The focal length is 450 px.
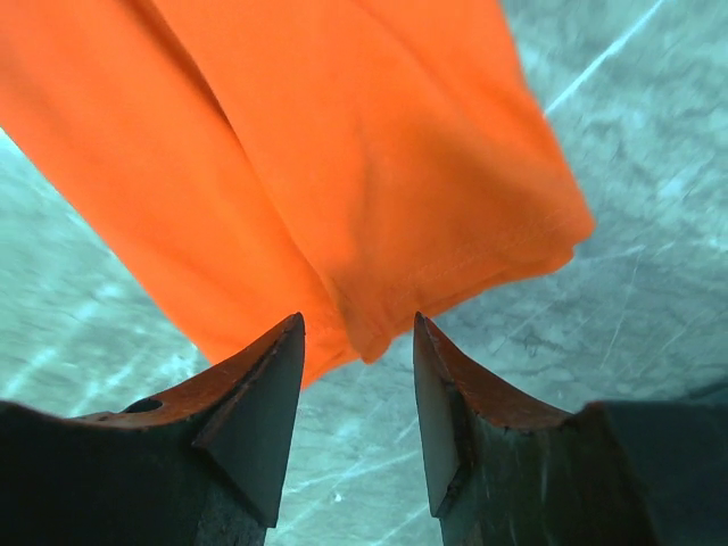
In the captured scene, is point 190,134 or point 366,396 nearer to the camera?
point 190,134

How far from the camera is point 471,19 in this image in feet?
0.547

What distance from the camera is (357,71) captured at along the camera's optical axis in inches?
6.79

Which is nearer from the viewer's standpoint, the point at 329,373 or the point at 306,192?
the point at 306,192

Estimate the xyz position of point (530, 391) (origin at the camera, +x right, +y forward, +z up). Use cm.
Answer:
(8.4, 23.7, -6.4)

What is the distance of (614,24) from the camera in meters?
0.175

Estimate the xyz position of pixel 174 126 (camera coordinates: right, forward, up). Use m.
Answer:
(-0.077, 0.172, 0.056)

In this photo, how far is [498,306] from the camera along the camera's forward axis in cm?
21.6

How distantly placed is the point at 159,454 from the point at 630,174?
21.3 centimetres

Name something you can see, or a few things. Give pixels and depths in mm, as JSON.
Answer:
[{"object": "hem", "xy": [501, 276], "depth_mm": 207}]

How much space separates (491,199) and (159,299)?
0.152 m

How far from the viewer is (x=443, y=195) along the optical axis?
0.192m

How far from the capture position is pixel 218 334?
0.206 m

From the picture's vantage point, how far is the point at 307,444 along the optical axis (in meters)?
0.235

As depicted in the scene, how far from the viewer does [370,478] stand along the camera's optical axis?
0.248 metres

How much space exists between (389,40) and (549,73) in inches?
2.62

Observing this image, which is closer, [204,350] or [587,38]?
[587,38]

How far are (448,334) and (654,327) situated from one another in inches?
4.31
